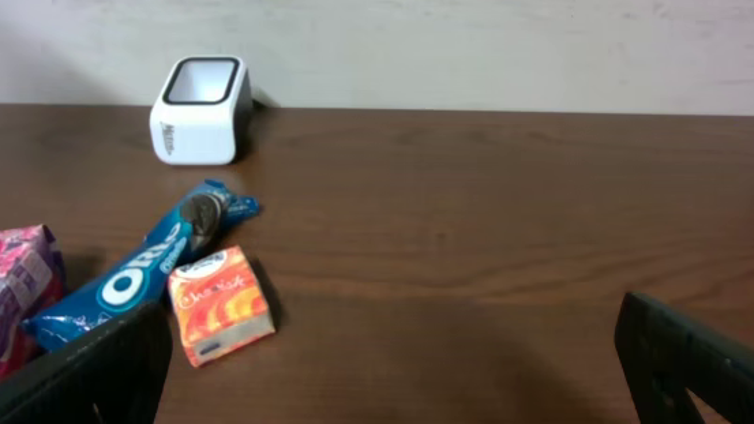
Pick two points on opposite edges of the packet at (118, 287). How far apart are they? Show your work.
Physical size ≈ 17.2 cm
Opposite edges: (44, 346), (237, 195)
Apparent size = √((237 − 44)² + (346 − 195)²) = 245 px
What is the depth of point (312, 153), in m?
0.503
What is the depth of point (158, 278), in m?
0.291
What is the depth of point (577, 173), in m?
0.465
